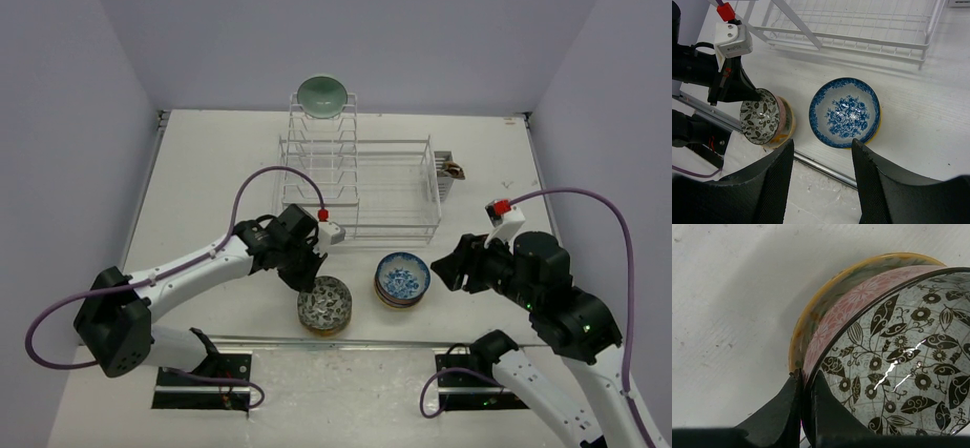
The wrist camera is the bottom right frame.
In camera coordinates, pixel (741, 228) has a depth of 178 millimetres.
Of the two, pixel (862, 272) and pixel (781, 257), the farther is pixel (781, 257).
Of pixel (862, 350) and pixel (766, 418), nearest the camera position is pixel (766, 418).
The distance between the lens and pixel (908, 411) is 183 millimetres.
